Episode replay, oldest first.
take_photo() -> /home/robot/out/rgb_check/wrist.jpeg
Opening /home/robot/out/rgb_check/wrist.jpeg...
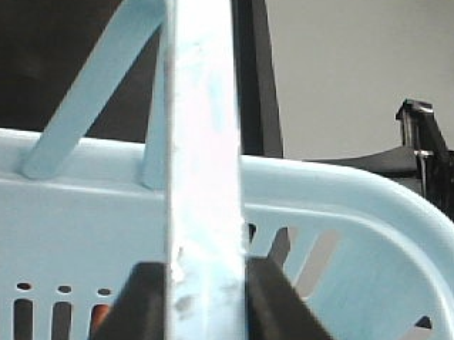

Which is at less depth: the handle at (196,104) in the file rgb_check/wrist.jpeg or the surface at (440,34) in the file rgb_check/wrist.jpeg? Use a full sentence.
Of the handle at (196,104) in the file rgb_check/wrist.jpeg and the surface at (440,34) in the file rgb_check/wrist.jpeg, nearest the camera position is the handle at (196,104) in the file rgb_check/wrist.jpeg.
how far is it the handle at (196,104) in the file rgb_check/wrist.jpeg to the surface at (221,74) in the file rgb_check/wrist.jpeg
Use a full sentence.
The distance from the handle at (196,104) in the file rgb_check/wrist.jpeg to the surface at (221,74) in the file rgb_check/wrist.jpeg is 10 mm.
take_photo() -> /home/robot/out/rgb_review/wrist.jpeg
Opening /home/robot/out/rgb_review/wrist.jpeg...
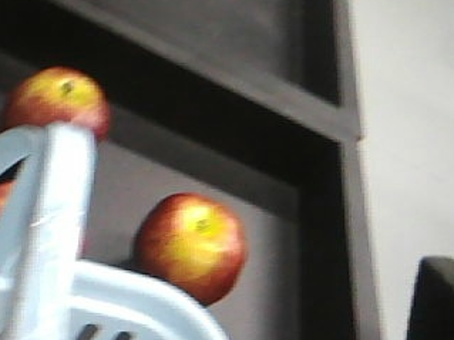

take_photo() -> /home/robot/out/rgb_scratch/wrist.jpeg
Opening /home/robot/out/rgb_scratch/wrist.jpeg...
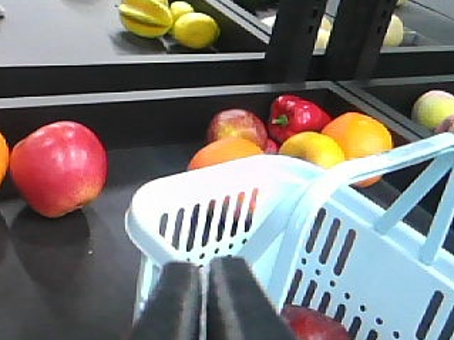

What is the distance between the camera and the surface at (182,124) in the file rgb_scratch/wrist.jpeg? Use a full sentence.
The camera is separated from the surface at (182,124) in the file rgb_scratch/wrist.jpeg by 912 mm.
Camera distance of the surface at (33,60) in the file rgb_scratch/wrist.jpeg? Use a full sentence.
The surface at (33,60) in the file rgb_scratch/wrist.jpeg lies at roughly 876 mm from the camera.
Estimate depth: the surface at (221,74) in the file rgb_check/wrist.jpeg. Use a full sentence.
As far as I can tell, the surface at (221,74) in the file rgb_check/wrist.jpeg is 145 mm from the camera.
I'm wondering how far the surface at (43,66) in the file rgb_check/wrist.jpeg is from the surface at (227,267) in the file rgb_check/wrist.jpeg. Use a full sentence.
Going straight from the surface at (227,267) in the file rgb_check/wrist.jpeg to the surface at (43,66) in the file rgb_check/wrist.jpeg covers 845 mm.
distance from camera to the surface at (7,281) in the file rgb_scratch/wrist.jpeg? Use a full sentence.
The estimated depth of the surface at (7,281) in the file rgb_scratch/wrist.jpeg from the camera is 627 mm.
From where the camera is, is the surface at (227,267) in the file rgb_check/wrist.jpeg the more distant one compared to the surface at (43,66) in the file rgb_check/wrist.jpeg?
no
